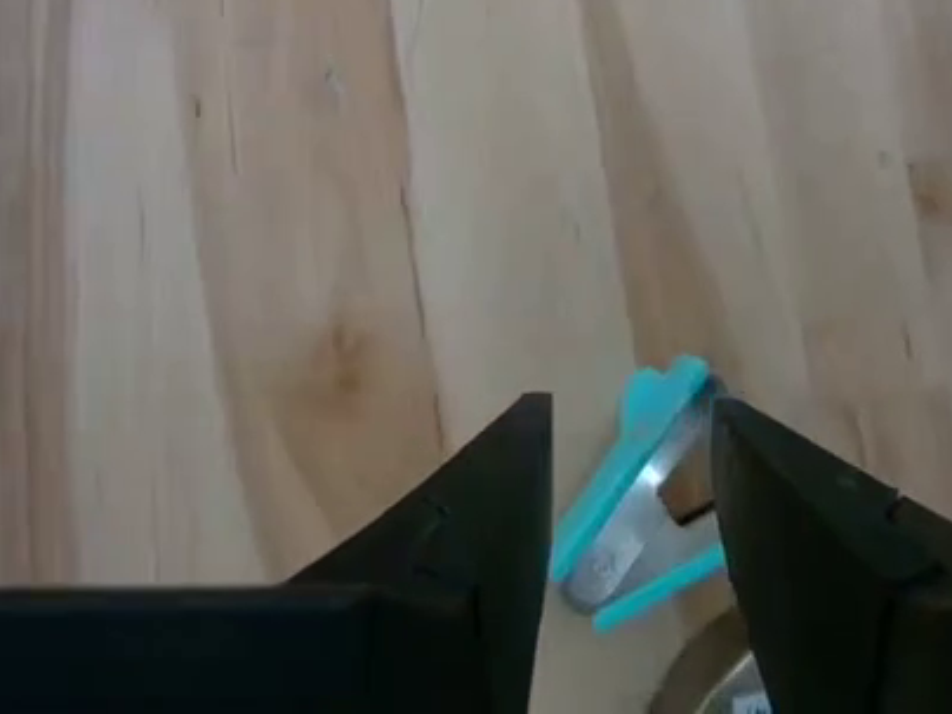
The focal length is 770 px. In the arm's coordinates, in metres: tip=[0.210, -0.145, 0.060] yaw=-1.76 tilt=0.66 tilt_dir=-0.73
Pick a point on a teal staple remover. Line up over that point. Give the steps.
Teal staple remover: at (635, 507)
Spot straight below the gripper: (513, 437)
Offset right in the picture ≈ 0.024 m
Offset up in the picture ≈ -0.015 m
Picture right, in the arm's axes = (cos(yaw), sin(yaw)) = (cos(-1.76), sin(-1.76)) = (-0.188, -0.982)
Picture up, in the arm's axes = (-sin(yaw), cos(yaw)) = (0.982, -0.188)
Move = offset right * picture right + offset up * picture up = 0.024 * (-0.188, -0.982) + (-0.015) * (0.982, -0.188) = (-0.019, -0.021) m
Target = tip + move = (0.210, -0.145) + (-0.019, -0.021) = (0.191, -0.166) m
Length of the move = sqrt((-0.019)^2 + (-0.021)^2) = 0.028 m
Lined up before moving (within 0.02 m)? 0.028 >= 0.02, so no
